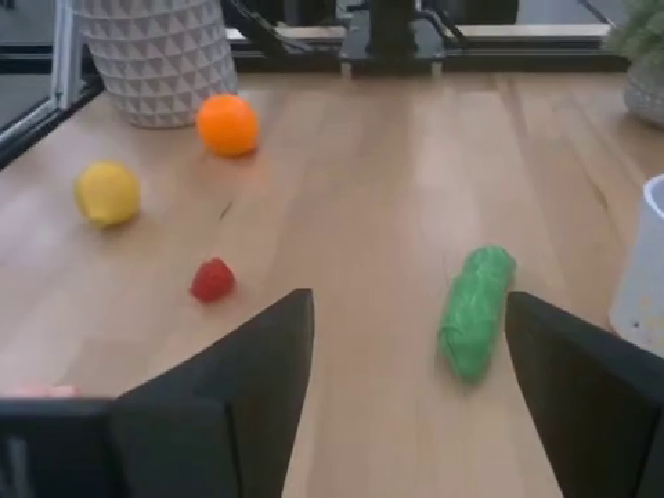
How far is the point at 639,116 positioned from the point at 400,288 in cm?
31.8

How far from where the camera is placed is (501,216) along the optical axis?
32.4 cm

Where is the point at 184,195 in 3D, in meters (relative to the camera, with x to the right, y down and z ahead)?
(-0.120, -0.044, 0.378)

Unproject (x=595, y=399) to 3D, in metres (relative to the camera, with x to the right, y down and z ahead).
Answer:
(0.042, 0.024, 0.069)

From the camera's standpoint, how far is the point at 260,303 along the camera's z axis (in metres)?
0.282

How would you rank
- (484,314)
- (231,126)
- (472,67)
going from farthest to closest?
(472,67) → (231,126) → (484,314)

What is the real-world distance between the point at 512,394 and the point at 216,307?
177 millimetres

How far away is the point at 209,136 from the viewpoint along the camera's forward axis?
401 mm

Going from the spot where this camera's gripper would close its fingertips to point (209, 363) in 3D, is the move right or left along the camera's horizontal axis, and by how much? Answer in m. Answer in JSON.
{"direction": "left", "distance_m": 0.038}

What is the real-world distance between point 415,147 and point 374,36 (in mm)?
202

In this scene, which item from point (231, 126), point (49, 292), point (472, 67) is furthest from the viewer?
point (472, 67)

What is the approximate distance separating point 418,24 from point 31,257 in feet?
1.605

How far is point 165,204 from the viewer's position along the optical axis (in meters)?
0.370

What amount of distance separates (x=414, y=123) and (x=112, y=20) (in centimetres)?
28.4

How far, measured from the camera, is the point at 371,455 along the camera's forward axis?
8.13 inches

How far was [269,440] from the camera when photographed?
0.246ft

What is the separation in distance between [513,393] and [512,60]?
44.0cm

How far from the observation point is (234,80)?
0.502 m

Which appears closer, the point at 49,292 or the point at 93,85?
the point at 49,292

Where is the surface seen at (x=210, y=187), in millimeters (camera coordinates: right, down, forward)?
(-100, -52, 384)

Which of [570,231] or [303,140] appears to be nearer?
[570,231]

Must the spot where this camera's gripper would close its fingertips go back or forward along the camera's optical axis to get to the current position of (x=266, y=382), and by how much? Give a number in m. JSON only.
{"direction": "back", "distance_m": 0.036}

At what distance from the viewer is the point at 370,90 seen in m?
0.509

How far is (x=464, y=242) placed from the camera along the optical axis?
0.307 m

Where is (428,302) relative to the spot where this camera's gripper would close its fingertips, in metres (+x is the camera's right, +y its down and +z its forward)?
(0.040, 0.015, 0.163)

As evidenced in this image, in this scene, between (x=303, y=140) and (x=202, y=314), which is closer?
(x=202, y=314)

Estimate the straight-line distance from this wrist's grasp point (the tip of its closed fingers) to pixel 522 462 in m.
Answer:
0.136
